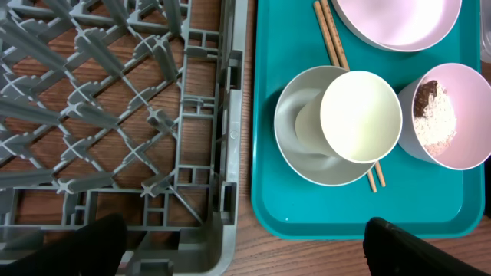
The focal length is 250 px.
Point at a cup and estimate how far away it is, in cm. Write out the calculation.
Pixel: (360, 115)
Endpoints: (324, 91), (383, 156)
Size in the image = sqrt((383 - 324)^2 + (156 - 91)^2) = 88 px
True size: about 7.3 cm
Depth = focal length * true size / size in the image = 250 * 7.3 / 88 = 20.7 cm
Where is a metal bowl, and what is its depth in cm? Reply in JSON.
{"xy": [291, 146], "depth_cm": 28.1}
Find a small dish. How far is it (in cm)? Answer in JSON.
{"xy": [469, 108], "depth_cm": 29.7}
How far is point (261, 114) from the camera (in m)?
0.275
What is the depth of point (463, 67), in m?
0.278
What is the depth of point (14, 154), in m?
0.215
